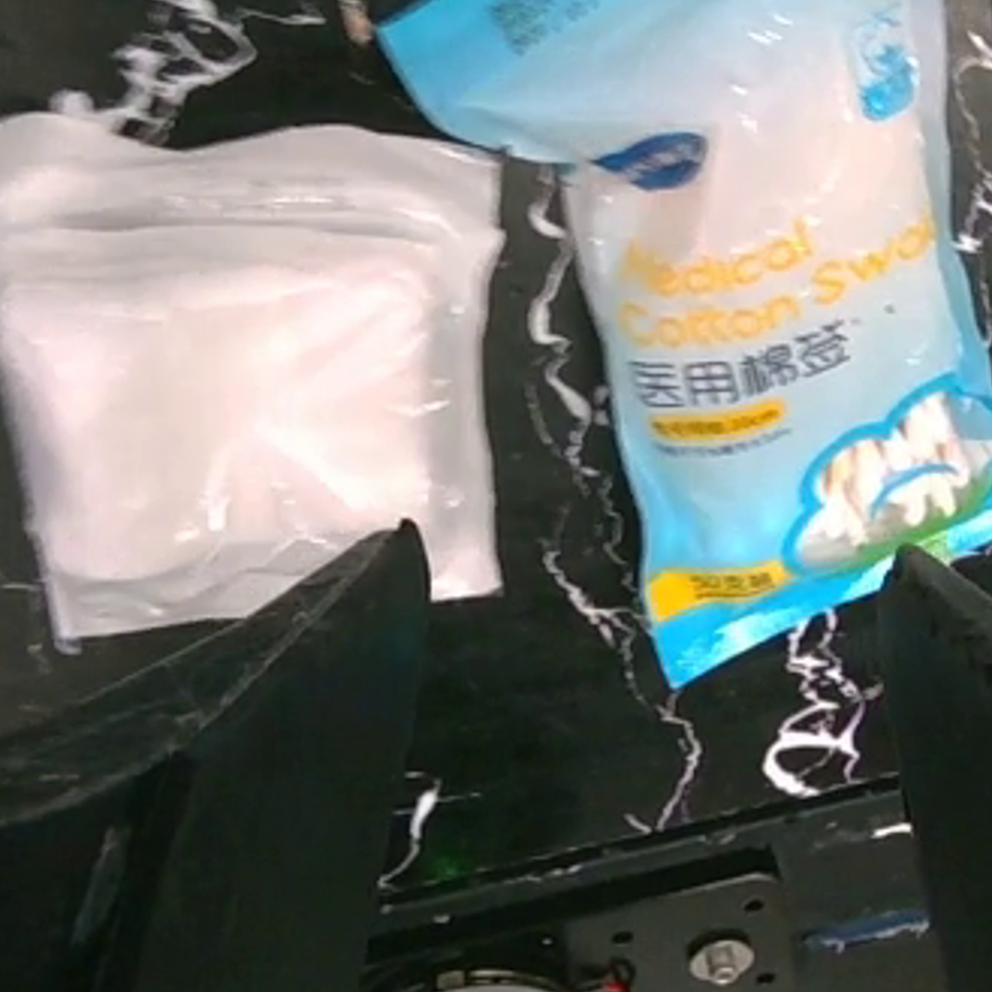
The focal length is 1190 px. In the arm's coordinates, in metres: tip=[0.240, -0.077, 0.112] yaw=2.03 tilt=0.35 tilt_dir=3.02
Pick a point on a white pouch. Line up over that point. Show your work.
White pouch: at (230, 333)
Going straight down, the gripper lands at: (556, 228)
Offset right in the picture ≈ -0.061 m
Offset up in the picture ≈ -0.008 m
Picture right, in the arm's axes = (cos(yaw), sin(yaw)) = (cos(2.03), sin(2.03)) = (-0.443, 0.896)
Picture up, in the arm's axes = (-sin(yaw), cos(yaw)) = (-0.896, -0.443)
Move = offset right × picture right + offset up × picture up = -0.061 × (-0.443, 0.896) + (-0.008) × (-0.896, -0.443) = (0.034, -0.051) m
Goal = tip + move = (0.240, -0.077) + (0.034, -0.051) = (0.274, -0.128) m
Length of the move = √(0.034² + (-0.051)²) = 0.061 m
Lined up already (within 0.02 m)? 0.061 ≥ 0.02, so no
